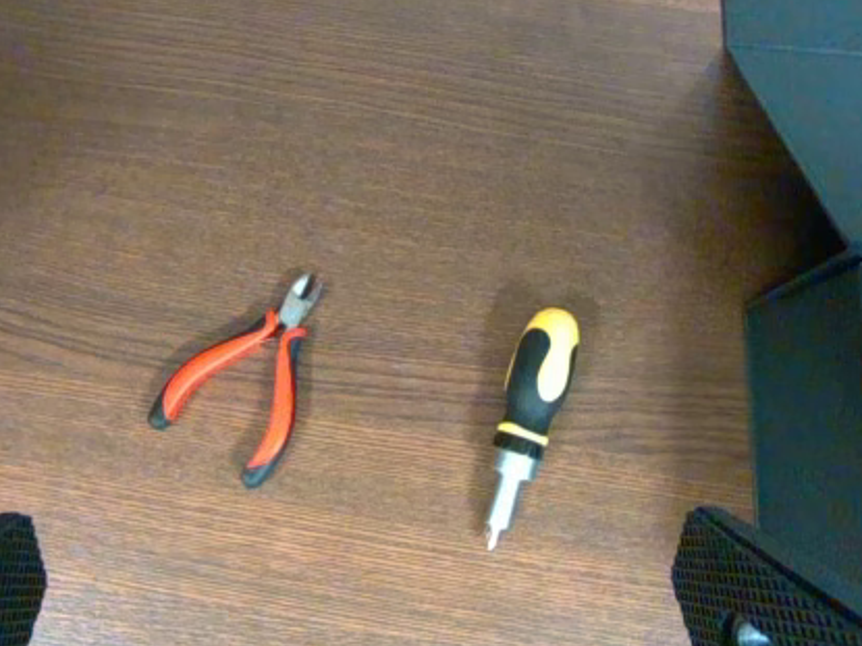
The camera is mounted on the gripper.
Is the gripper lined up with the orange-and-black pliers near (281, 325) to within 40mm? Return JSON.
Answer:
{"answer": false}
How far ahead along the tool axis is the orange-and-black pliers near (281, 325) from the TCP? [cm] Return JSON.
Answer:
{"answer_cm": 23.7}
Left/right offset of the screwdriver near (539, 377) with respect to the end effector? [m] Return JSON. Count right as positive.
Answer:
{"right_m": 0.085}
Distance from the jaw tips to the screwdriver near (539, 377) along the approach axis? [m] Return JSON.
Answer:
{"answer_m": 0.204}
